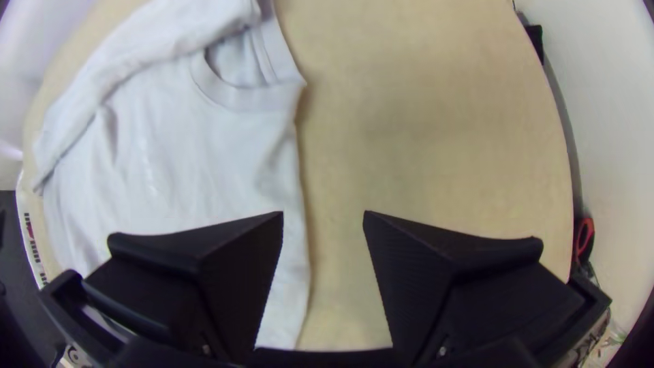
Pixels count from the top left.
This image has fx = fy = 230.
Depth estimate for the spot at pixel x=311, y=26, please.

18 cm.

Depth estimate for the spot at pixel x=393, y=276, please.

7 cm.

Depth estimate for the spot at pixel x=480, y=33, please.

18 cm.

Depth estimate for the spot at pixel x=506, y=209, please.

17 cm.

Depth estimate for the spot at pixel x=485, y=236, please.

17 cm.

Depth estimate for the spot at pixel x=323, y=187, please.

18 cm.

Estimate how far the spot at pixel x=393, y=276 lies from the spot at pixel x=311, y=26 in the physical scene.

19 cm.

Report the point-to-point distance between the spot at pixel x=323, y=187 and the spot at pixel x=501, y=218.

17 cm.

